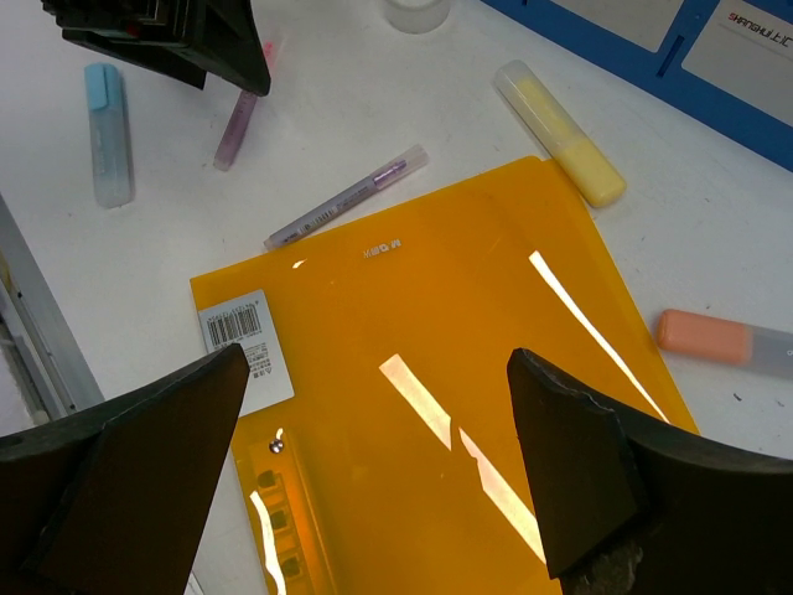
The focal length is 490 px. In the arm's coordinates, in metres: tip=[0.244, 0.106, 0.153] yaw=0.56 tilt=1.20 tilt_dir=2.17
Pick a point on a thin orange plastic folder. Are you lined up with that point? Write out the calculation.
Thin orange plastic folder: pixel (384, 476)
Going straight down, the gripper lands at: (406, 406)
Gap right in the image ≈ -0.012 m
Gap up in the image ≈ -0.038 m
Image right, in the arm's axes = (cos(yaw), sin(yaw)) = (cos(0.56), sin(0.56)) = (0.847, 0.531)
Image up, in the arm's axes = (-sin(yaw), cos(yaw)) = (-0.531, 0.847)
Move = gap right × image right + gap up × image up = -0.012 × (0.847, 0.531) + (-0.038) × (-0.531, 0.847) = (0.010, -0.039) m
Target = tip + move = (0.244, 0.106) + (0.010, -0.039) = (0.254, 0.067) m
Distance to move = √(0.010² + (-0.039)²) = 0.040 m
Lined up (within 0.02 m)? 0.040 ≥ 0.02, so no
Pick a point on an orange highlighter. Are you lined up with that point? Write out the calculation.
Orange highlighter: pixel (761, 350)
Going straight down, the gripper lands at: (406, 406)
Gap right in the image ≈ 0.190 m
Gap up in the image ≈ 0.027 m
Image right, in the arm's axes = (cos(yaw), sin(yaw)) = (cos(0.56), sin(0.56)) = (0.847, 0.531)
Image up, in the arm's axes = (-sin(yaw), cos(yaw)) = (-0.531, 0.847)
Move = gap right × image right + gap up × image up = 0.190 × (0.847, 0.531) + 0.027 × (-0.531, 0.847) = (0.147, 0.124) m
Target = tip + move = (0.244, 0.106) + (0.147, 0.124) = (0.391, 0.230) m
Distance to move = √(0.147² + 0.124²) = 0.192 m
Lined up (within 0.02 m)? 0.192 ≥ 0.02, so no
